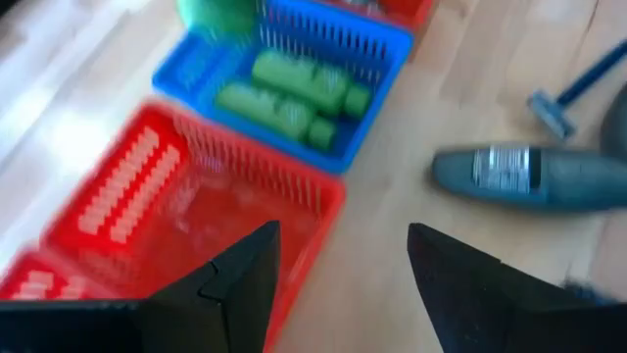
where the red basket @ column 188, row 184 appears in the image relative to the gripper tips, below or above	Above.
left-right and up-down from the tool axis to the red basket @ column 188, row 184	11 cm to the left, 3 cm down.
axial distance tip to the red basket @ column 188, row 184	14 cm.
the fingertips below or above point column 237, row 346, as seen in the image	Above.
